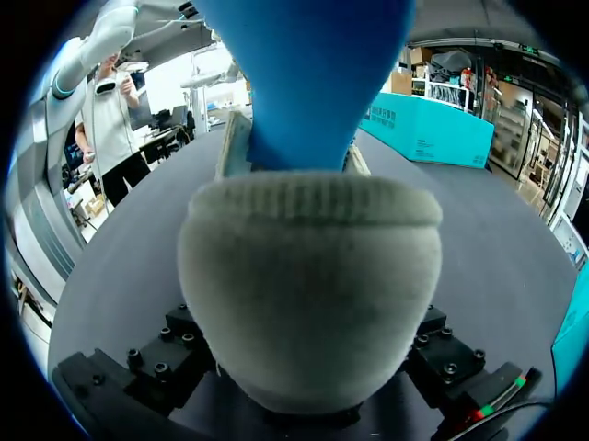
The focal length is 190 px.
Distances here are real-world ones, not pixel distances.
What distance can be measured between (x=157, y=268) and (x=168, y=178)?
288 mm

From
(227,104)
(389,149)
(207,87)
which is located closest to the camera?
(389,149)

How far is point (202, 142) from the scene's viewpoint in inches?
22.87

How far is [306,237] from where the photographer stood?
39 mm

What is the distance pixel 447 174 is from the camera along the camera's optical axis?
1.017 feet

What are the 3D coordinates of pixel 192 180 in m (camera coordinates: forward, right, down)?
(0.315, -0.218, -0.087)

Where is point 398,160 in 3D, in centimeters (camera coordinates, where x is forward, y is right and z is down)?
(34.9, 18.8, -13.6)

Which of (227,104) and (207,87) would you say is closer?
(207,87)

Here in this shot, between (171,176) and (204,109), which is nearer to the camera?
(171,176)

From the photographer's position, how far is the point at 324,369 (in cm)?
4.0

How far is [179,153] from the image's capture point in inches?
20.23

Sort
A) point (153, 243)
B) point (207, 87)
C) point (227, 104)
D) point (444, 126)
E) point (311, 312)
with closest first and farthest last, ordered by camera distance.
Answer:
point (311, 312), point (153, 243), point (444, 126), point (207, 87), point (227, 104)

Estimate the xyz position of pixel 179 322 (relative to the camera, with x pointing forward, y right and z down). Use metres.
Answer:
(0.059, -0.052, 0.040)

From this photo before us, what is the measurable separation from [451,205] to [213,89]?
4.763 m

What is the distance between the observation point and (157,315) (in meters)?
0.115

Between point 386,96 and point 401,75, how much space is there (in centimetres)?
241.9

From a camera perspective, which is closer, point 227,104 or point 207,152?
point 207,152

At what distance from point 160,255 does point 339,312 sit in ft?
0.706

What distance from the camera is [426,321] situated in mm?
62

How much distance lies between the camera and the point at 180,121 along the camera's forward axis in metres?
1.656

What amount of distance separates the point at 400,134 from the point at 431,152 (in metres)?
0.080

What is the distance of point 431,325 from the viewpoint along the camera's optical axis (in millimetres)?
62

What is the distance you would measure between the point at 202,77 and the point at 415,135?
6.000 ft
